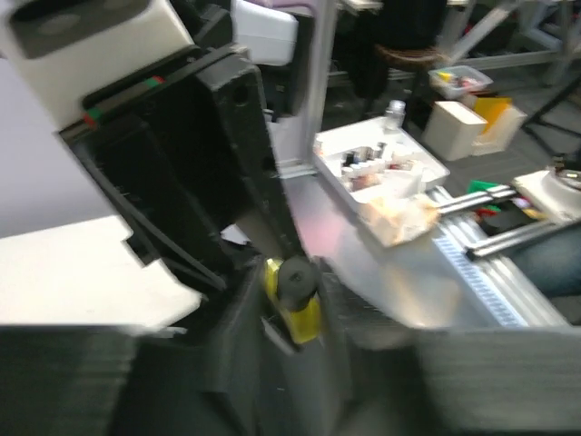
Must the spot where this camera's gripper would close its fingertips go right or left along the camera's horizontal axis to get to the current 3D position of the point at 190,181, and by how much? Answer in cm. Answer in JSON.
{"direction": "left", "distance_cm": 4.1}

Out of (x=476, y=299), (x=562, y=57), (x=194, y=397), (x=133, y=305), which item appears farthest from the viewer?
(x=562, y=57)

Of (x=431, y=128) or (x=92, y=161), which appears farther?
(x=431, y=128)

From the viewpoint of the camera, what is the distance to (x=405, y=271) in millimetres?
716

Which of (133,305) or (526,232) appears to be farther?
(526,232)

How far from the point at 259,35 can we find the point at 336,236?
0.482 metres

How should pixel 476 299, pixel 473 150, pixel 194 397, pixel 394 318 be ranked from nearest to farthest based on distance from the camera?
1. pixel 194 397
2. pixel 394 318
3. pixel 476 299
4. pixel 473 150

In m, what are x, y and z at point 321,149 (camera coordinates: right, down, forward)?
(0.071, -0.182, 0.874)

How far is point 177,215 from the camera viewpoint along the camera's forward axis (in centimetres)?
14.0

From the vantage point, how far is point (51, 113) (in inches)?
4.80

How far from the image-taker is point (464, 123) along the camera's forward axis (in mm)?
2098

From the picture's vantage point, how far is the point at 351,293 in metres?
0.106

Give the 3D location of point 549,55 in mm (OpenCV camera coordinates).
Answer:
(2123, -1386, 2913)

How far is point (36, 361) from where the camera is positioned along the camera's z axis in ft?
0.107

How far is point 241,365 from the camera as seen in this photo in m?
0.116

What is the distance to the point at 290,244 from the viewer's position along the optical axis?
17.0cm

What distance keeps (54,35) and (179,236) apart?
0.077 meters

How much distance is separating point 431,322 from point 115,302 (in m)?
0.565

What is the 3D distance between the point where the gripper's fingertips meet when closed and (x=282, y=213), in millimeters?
27

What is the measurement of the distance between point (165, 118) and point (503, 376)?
13.3 cm

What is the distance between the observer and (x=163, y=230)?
0.139m

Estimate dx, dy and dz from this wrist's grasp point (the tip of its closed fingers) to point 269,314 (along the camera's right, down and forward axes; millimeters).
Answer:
(-9, 24, 13)

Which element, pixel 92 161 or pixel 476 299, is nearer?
pixel 92 161

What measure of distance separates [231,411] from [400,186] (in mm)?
680

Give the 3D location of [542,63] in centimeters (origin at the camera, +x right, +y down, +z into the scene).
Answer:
(217.7, -140.0, 307.3)

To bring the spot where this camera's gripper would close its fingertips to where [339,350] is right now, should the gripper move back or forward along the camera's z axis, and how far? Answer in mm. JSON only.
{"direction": "back", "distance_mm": 44}

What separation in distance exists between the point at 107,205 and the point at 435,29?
1.687 meters
